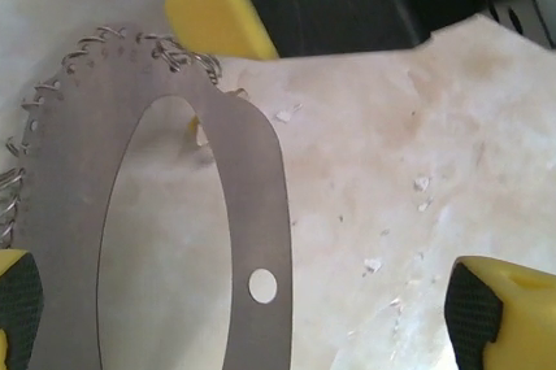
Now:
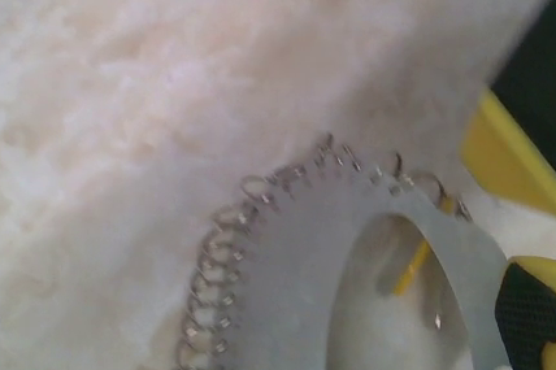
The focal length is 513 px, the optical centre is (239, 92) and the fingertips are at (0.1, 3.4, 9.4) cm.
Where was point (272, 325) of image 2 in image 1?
[54, 228]
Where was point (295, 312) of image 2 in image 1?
[74, 214]
